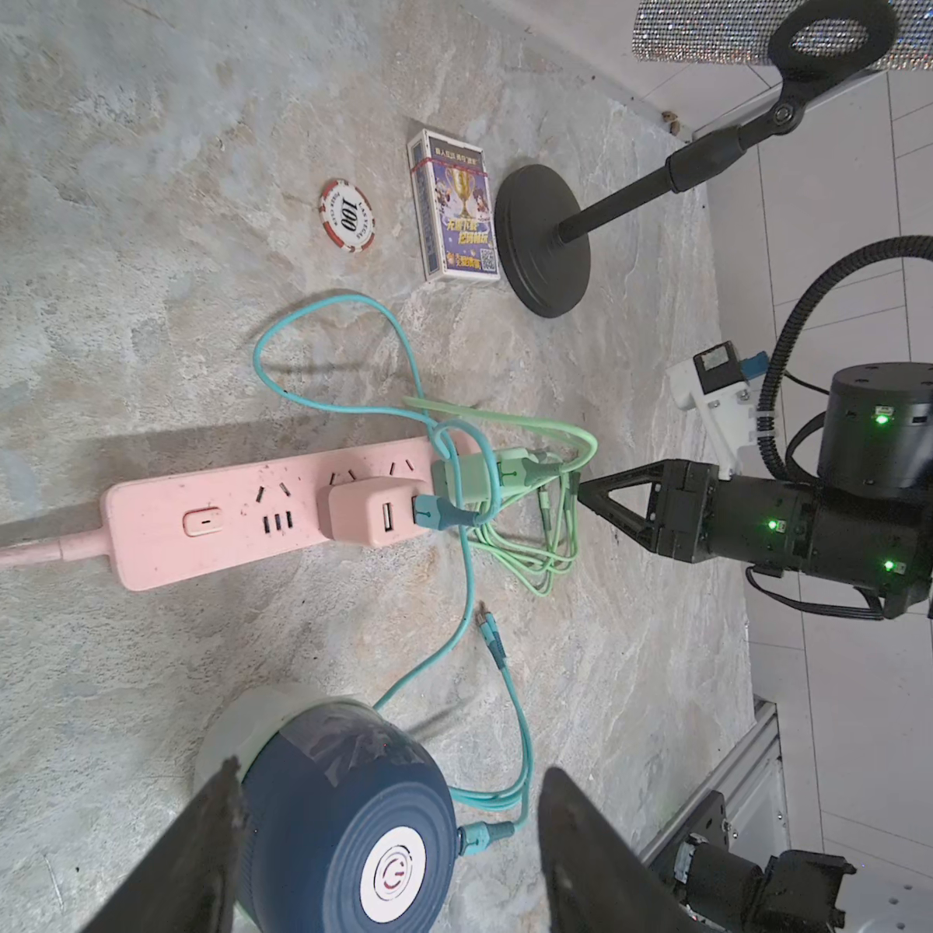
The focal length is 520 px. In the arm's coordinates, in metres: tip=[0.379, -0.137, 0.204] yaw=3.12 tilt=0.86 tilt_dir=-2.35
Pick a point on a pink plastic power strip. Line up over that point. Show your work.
Pink plastic power strip: pixel (190, 522)
Where the gripper would land: (142, 645)
Error right in the picture ~ 0.010 m
Error up in the picture ~ 0.052 m
Picture right, in the arm's axes = (cos(yaw), sin(yaw)) = (cos(3.12), sin(3.12)) = (-1.000, 0.022)
Picture up, in the arm's axes = (-sin(yaw), cos(yaw)) = (-0.022, -1.000)
Move = error right * picture right + error up * picture up = 0.010 * (-1.000, 0.022) + 0.052 * (-0.022, -1.000) = (-0.011, -0.052) m
New position = tip + move = (0.379, -0.137) + (-0.011, -0.052) = (0.368, -0.189) m
Length of the move = sqrt((-0.011)**2 + (-0.052)**2) = 0.053 m
Lined up already (within 0.02 m)? 0.053 >= 0.02, so no
